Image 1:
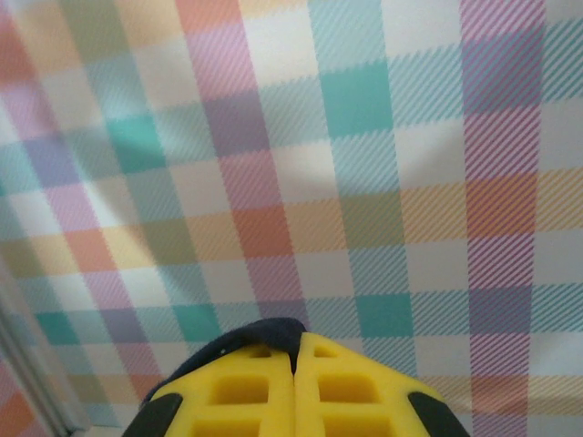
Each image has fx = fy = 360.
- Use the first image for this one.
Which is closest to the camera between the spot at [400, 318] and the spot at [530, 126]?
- It looks like the spot at [530, 126] is nearer.
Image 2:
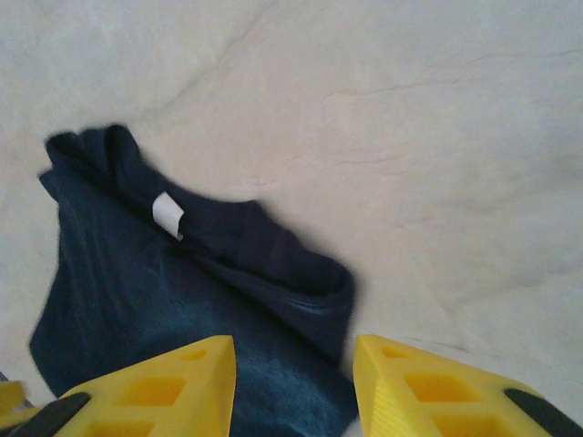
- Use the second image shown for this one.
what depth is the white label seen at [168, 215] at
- 8.9 inches.
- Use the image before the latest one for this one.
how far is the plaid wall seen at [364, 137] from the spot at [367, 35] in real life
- Somewhere around 5.0 inches.
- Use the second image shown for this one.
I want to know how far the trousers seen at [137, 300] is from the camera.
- Around 9.3 inches.
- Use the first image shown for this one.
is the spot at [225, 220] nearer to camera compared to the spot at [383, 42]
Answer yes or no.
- no
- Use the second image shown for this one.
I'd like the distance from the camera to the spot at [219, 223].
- Somewhere near 8.2 inches.
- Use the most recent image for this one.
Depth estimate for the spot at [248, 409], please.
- Looks like 7.8 inches.
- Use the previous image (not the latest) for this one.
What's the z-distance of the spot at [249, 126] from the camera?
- That's 20.5 inches.
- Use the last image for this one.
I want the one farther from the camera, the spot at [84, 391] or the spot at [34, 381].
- It's the spot at [34, 381].
